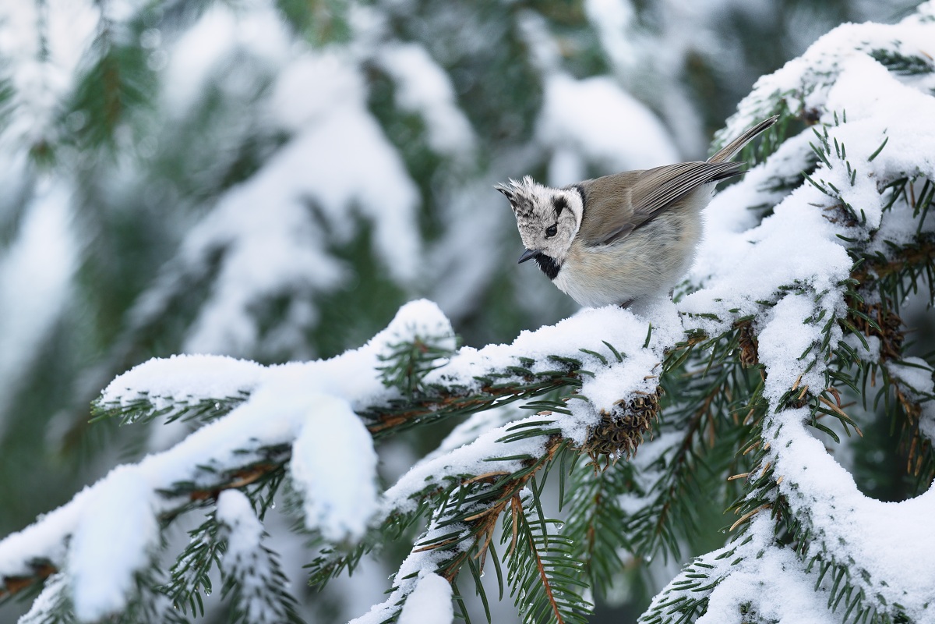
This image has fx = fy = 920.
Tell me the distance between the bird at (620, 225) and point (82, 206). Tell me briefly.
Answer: Estimated: 10.0 inches.
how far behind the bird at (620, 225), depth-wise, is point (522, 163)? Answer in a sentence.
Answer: The gap is 4.0 inches.
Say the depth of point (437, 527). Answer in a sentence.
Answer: The camera is 9.0 inches from point (437, 527).
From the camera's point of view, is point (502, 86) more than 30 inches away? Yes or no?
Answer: no
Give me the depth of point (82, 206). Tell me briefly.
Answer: Close to 17.1 inches.
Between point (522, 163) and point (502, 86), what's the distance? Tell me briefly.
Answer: Around 1.5 inches, point to point.
